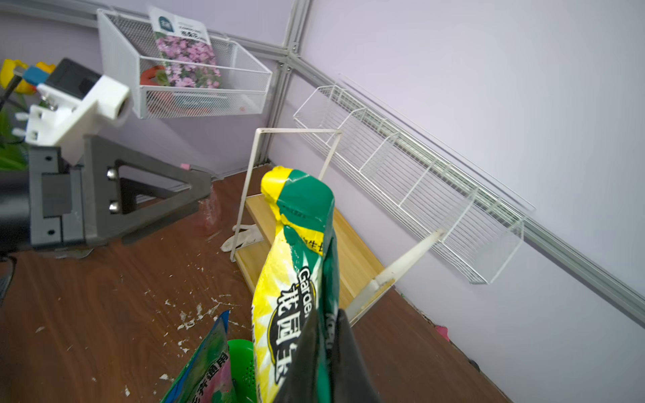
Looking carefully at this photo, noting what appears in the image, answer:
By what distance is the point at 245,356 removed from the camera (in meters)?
0.370

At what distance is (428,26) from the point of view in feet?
1.633

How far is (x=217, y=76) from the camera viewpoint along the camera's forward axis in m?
0.481

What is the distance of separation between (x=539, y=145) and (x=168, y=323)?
79.6 centimetres

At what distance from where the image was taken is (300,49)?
704 mm

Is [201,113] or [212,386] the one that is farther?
[201,113]

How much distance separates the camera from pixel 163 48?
0.404 meters

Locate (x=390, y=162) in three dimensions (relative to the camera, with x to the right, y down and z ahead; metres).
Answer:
(0.185, -0.087, 0.631)

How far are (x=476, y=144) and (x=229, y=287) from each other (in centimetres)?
64.2

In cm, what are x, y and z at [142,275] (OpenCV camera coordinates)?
(-38.2, 15.7, 47.5)

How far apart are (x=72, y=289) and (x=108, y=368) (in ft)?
0.518

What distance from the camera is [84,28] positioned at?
37.2cm

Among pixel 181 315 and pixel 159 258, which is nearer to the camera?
pixel 181 315

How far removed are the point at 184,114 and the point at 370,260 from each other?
1.511 feet

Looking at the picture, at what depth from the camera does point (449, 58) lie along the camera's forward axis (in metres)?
0.491

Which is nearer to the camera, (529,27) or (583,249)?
(529,27)

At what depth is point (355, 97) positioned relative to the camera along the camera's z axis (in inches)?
24.43

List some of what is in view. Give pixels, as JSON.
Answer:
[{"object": "fertilizer bag", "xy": [289, 286]}]
